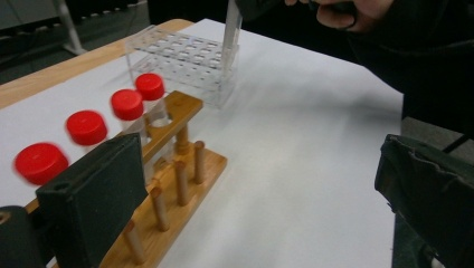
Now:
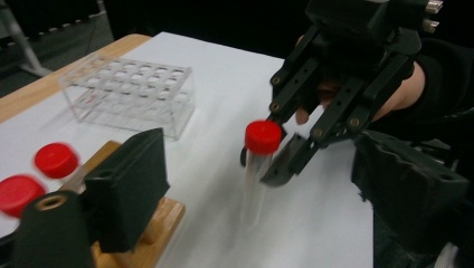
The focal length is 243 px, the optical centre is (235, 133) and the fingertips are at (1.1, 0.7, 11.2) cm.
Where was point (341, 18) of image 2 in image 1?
out of view
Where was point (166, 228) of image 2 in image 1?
[211, 174]
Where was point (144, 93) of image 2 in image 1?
[198, 61]
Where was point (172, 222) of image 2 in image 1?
[216, 170]
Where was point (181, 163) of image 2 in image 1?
[223, 128]
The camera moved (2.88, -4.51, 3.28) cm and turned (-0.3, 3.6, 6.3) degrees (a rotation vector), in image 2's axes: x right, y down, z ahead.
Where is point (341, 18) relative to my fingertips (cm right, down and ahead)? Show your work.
In image 1: out of view, so can't triangulate
Depth by eye ≈ 14.1 cm
Right of the camera = (x - centre x) × depth / focal length = (341 - 235) × 14.1 / 243 = 6.2 cm
Down from the camera = (y - centre y) × depth / focal length = (18 - 133) × 14.1 / 243 = -6.7 cm
From the fingertips = (right, down, depth) - fingertips = (6.2, -6.7, 14.1) - (1.1, 0.7, 11.2) = (5.1, -7.4, 2.9) cm
Would closing now pinch that exact spot? no
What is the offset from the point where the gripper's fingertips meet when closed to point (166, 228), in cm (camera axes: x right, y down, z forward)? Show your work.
In image 1: (211, 174)
Lens distortion: small
With the camera's turn undone = (211, 174) rotated by (0.3, -3.6, -6.3) degrees = (200, 176)
Parallax in y = 176 - 228 = -52 px
Pixels from centre = 176 - 133 = 43 px
Depth = (focal length × move down - pixels from centre × move ahead) / parallax = (243 × (-4.51) - 43 × 3.28) / (-52) = (-1095.93 - 141.04) / (-52) = -1236.97 / (-52) = 23.8 cm
Right of the camera = (x - centre x) × depth / focal length = (166 - 235) × 23.8 / 243 = -6.8 cm
Down from the camera = (y - centre y) × depth / focal length = (228 - 133) × 23.8 / 243 = 9.3 cm
From the fingertips = (right, down, depth) - fingertips = (-6.8, 9.3, 23.8) - (1.1, 0.7, 11.2) = (-7.9, 8.6, 12.6) cm
Would closing now pinch that exact spot? no
